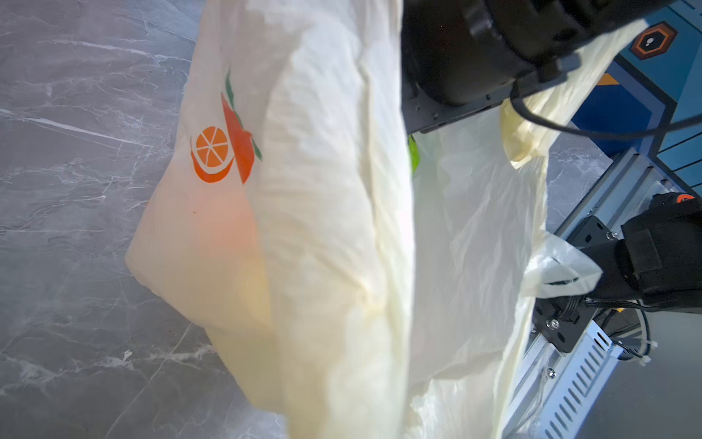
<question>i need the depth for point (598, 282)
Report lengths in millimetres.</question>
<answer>289 mm.</answer>
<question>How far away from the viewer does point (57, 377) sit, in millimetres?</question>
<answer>207 mm.</answer>
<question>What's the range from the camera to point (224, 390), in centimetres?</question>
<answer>22.5 cm.</answer>
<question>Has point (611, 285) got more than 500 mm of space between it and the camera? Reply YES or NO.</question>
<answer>NO.</answer>
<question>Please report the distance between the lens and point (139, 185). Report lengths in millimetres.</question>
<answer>273 mm.</answer>
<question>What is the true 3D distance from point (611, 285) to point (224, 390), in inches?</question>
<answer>16.5 in.</answer>
